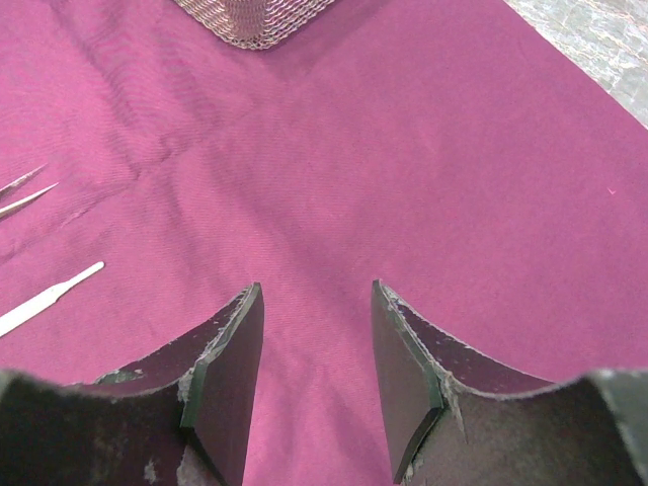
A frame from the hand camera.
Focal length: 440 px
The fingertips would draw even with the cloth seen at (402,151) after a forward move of 0.164 metres.
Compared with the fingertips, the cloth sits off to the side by 0.059 metres to the right.
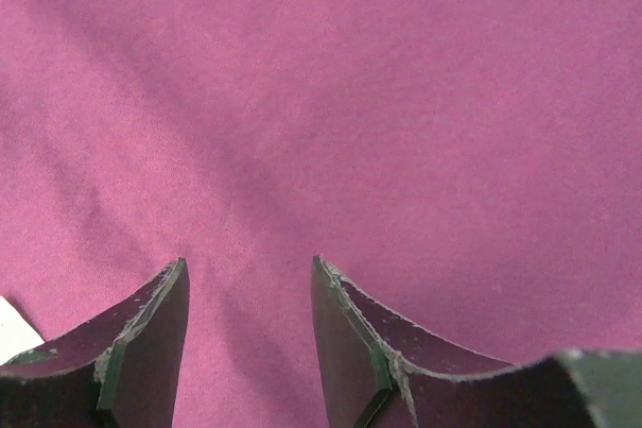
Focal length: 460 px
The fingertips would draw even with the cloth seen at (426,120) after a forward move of 0.076 metres.
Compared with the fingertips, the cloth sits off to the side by 0.076 metres to the right.
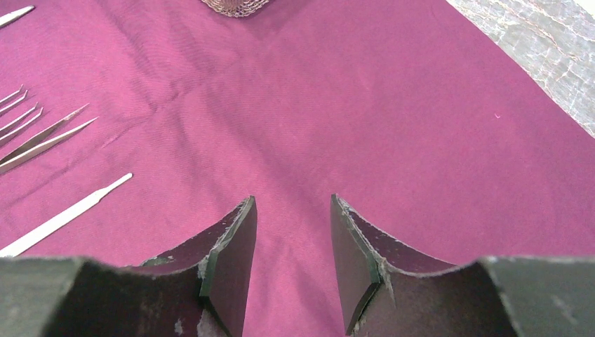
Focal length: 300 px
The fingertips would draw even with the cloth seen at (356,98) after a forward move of 0.157 metres.
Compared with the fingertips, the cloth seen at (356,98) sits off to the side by 0.060 metres to the right.
